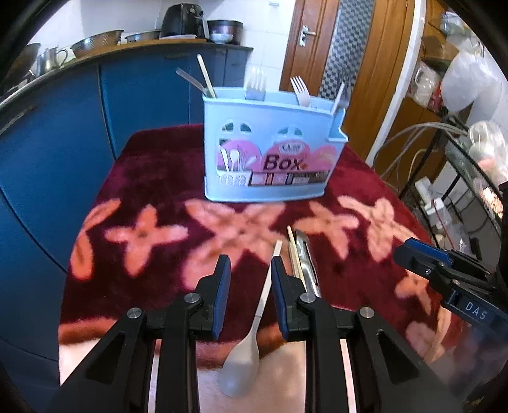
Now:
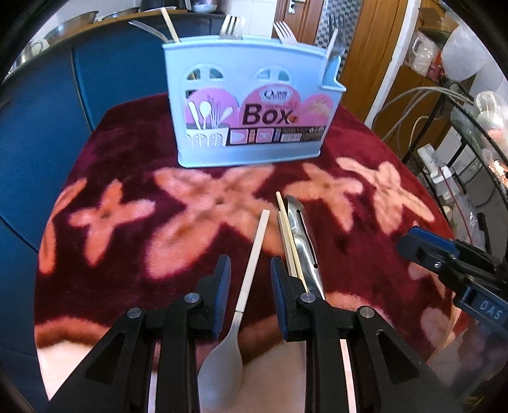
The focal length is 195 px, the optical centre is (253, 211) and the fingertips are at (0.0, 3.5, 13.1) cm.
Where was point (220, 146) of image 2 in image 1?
[243, 186]
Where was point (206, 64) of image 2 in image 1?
[238, 120]
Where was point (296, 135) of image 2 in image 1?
[305, 179]
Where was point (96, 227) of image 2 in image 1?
[135, 244]
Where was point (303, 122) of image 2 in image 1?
[311, 168]
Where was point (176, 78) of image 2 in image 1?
[212, 128]
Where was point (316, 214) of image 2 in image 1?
[318, 245]
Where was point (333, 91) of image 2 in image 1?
[337, 142]
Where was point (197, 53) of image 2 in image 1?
[231, 110]
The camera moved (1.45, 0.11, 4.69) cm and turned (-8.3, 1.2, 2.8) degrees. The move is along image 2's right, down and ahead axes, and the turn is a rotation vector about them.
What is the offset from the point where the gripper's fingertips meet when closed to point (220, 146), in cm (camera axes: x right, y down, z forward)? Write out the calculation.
Same point in image 1: (243, 186)
Lens distortion: too large to triangulate
Estimated depth ≈ 20.1 cm
Right of the camera ≈ -3.6 cm
Down from the camera ≈ -7.0 cm
From the fingertips = (right, down, depth) - fingertips = (-3.6, -7.0, 20.1) - (0.0, 3.5, 13.1) = (-3.6, -10.5, 7.0) cm
If I closed now, would that point be between the fingertips? no
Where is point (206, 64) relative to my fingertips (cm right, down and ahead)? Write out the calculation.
Same point in image 1: (238, 120)
Lens distortion: too large to triangulate
Estimated depth ≈ 12.3 cm
Right of the camera ≈ -3.8 cm
Down from the camera ≈ -12.0 cm
From the fingertips = (right, down, depth) - fingertips = (-3.8, -12.0, 12.3) - (0.0, 3.5, 13.1) = (-3.8, -15.5, -0.8) cm
If I closed now, would that point be between the fingertips? no
